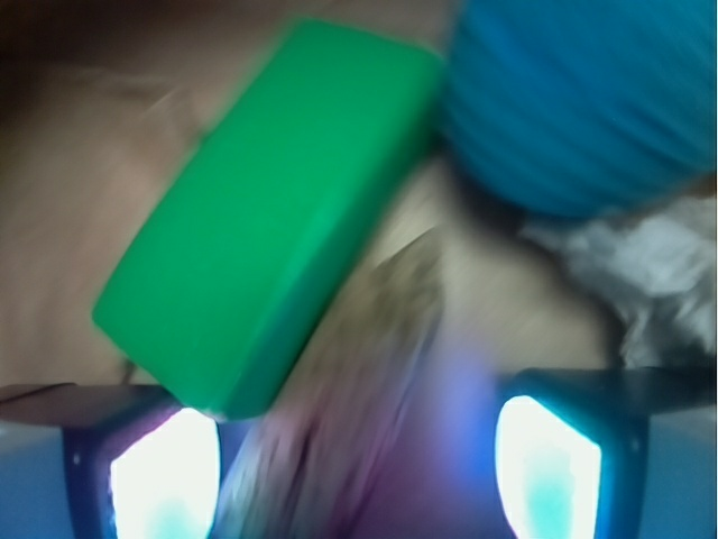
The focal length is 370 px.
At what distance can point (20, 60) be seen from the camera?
0.280 ft

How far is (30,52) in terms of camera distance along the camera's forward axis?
0.281 ft
